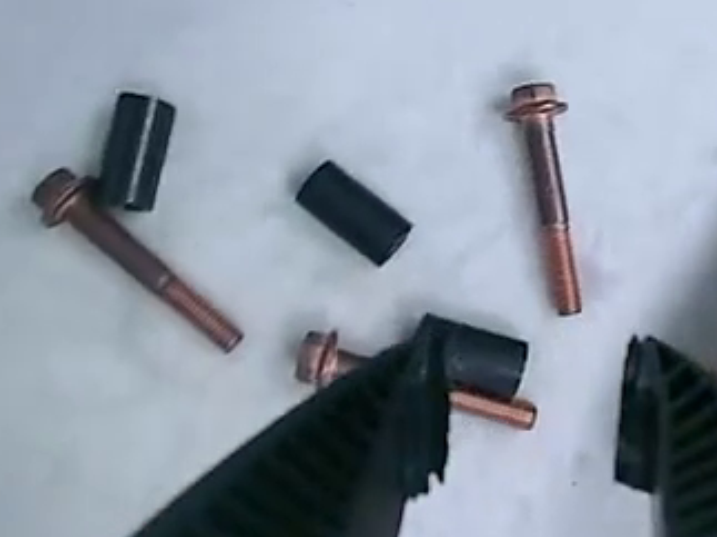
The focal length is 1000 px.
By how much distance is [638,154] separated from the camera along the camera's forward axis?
0.307 metres

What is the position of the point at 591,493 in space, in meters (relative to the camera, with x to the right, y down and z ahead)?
(0.070, 0.068, 0.300)

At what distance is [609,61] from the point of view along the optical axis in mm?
311

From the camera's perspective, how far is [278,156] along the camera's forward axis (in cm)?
31.2

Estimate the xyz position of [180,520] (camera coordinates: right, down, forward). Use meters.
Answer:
(-0.016, 0.023, 0.098)

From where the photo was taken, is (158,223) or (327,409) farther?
(158,223)

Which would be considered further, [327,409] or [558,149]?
[558,149]

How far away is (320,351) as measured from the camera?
11.77 inches

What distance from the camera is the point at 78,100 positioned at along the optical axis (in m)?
0.316

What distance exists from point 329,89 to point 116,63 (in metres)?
0.064

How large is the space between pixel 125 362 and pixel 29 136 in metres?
0.073

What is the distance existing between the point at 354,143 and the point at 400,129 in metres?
0.015

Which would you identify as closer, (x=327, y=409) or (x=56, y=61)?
(x=327, y=409)

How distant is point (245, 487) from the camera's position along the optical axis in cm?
10.3

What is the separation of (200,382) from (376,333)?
2.06 inches

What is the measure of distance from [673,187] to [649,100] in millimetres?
29

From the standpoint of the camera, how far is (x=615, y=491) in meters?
0.300

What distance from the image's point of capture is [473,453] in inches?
11.90

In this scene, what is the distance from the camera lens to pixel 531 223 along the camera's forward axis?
30.7 centimetres

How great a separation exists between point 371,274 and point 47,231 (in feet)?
0.310

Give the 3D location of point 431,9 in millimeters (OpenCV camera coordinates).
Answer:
(23, -82, 315)
